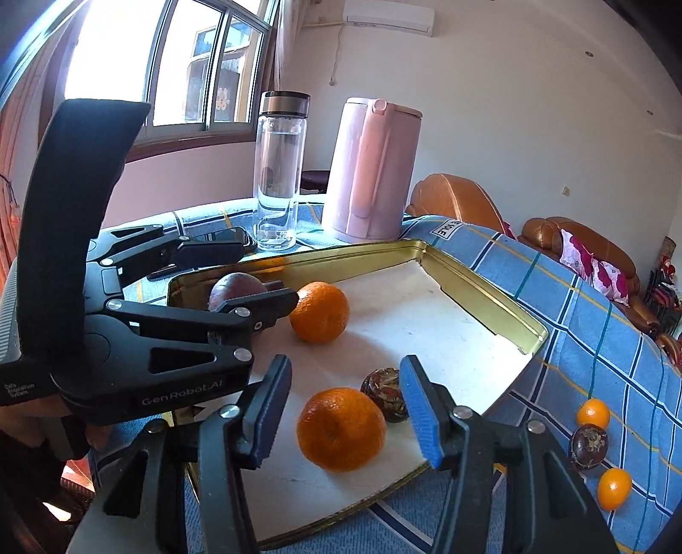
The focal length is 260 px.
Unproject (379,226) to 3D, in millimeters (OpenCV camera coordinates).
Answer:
(54, -103, 389)

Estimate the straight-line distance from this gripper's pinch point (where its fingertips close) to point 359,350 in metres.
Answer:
0.082

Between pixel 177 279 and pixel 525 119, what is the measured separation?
2813 mm

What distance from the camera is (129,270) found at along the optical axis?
0.110m

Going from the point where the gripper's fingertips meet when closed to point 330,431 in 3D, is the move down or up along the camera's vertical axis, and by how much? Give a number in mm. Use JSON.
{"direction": "down", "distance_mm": 27}

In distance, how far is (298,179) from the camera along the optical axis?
12.69 inches

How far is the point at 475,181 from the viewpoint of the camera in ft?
6.720

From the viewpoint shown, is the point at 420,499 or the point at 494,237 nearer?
the point at 420,499

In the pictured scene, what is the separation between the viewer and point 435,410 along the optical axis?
7.3 cm

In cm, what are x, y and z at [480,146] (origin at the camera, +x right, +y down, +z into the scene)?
(123.5, -133.7, 186.7)

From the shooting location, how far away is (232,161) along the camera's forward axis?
1.462 m

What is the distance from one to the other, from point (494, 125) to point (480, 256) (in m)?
2.314

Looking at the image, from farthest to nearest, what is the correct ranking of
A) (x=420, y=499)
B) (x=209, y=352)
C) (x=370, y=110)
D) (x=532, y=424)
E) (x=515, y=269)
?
1. (x=515, y=269)
2. (x=370, y=110)
3. (x=420, y=499)
4. (x=209, y=352)
5. (x=532, y=424)

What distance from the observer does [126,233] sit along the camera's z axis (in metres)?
0.127

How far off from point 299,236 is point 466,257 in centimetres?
25.8

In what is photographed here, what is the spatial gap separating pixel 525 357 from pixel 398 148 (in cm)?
30.6

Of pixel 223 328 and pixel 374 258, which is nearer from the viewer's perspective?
pixel 223 328

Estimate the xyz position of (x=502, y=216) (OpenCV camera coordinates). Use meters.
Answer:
(1.550, -0.757, 2.149)

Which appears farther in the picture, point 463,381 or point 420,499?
point 463,381

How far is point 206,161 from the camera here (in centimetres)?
124.5

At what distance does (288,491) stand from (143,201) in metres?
1.382

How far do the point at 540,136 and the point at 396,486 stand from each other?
2.880 metres

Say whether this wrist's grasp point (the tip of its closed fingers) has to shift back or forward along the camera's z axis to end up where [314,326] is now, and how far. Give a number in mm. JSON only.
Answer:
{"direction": "forward", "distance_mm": 62}

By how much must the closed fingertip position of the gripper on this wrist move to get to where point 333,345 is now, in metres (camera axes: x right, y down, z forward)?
(-0.010, 0.005, 0.079)

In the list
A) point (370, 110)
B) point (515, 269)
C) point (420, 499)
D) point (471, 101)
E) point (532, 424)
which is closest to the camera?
point (532, 424)

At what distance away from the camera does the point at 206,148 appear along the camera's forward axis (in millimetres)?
1197

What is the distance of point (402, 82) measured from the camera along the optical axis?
5.583 feet
